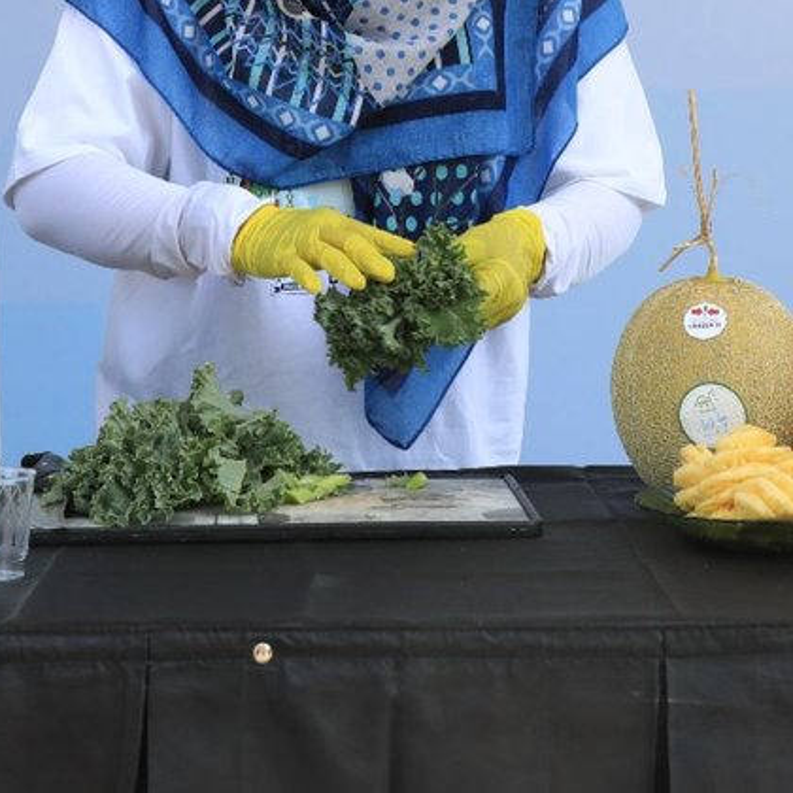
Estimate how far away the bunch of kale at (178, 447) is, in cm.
364.4
